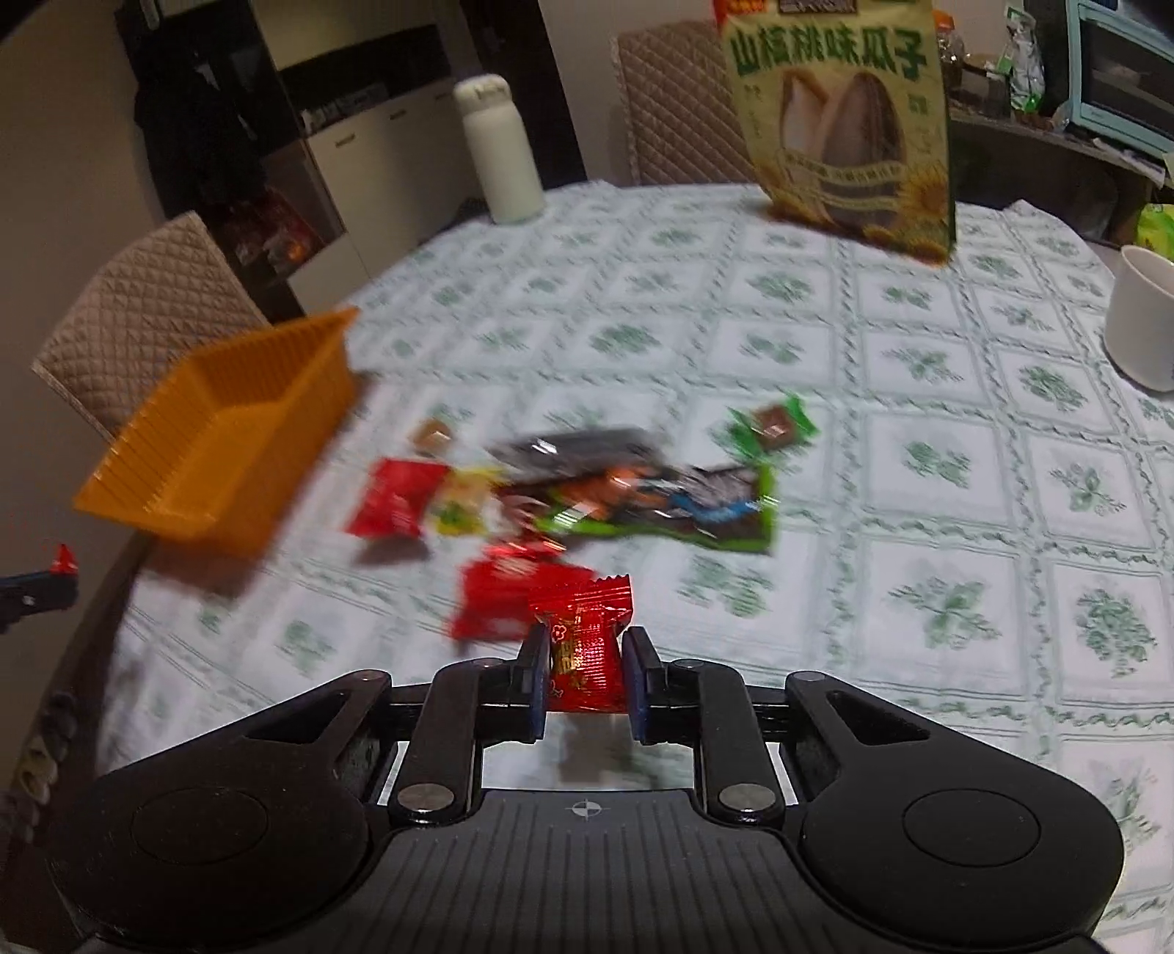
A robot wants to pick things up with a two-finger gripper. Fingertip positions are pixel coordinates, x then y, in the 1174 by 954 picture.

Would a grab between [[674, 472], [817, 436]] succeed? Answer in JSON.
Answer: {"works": false, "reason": "slips"}

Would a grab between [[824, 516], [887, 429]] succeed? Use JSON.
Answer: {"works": false, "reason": "misses"}

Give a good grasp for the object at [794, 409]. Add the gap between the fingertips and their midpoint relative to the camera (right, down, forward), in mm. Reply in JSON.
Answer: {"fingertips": [[754, 402], [801, 467]], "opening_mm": 55, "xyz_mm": [101, -40, 279]}

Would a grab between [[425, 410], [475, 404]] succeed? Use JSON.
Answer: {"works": false, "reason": "misses"}

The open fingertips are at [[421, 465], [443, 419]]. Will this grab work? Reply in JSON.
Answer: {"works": true}

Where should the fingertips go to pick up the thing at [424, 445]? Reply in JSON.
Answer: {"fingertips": [[402, 459], [464, 423]]}

